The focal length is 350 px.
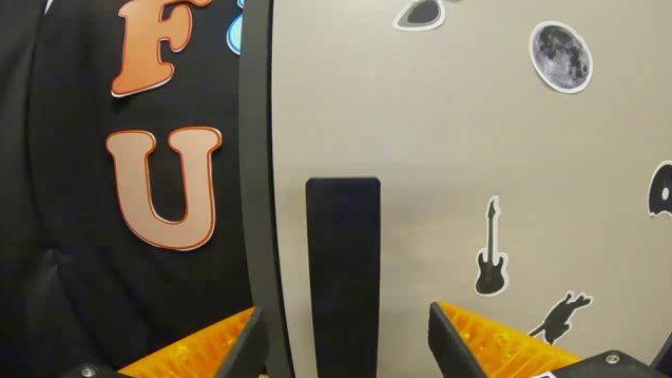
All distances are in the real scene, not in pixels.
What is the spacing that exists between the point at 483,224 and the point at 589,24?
170 millimetres

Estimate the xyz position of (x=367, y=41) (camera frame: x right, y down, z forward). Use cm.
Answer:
(1.6, -8.7, 16.4)

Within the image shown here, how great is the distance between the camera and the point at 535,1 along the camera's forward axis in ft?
0.516

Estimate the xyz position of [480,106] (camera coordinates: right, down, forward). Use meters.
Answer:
(0.077, -0.050, 0.169)

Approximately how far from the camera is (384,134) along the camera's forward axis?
17.1 centimetres

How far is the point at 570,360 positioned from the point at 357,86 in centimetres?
16.8

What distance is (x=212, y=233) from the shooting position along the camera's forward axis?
2.426ft

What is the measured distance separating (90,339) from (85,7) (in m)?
1.047

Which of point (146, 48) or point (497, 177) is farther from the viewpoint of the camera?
point (146, 48)

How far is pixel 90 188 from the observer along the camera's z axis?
69.6 centimetres

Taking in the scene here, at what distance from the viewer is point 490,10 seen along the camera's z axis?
0.160m

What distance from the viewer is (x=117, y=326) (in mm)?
764

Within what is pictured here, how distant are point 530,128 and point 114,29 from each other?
2.815 ft

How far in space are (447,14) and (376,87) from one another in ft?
0.216

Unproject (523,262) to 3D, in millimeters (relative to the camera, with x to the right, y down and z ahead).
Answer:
(110, 52, 180)

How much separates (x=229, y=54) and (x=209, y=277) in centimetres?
58.4

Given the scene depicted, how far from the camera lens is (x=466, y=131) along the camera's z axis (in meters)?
0.170

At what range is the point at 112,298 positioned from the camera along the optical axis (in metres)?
0.753

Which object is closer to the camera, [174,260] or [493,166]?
[493,166]

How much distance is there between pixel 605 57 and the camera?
0.160 meters

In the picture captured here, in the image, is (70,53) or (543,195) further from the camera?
(70,53)
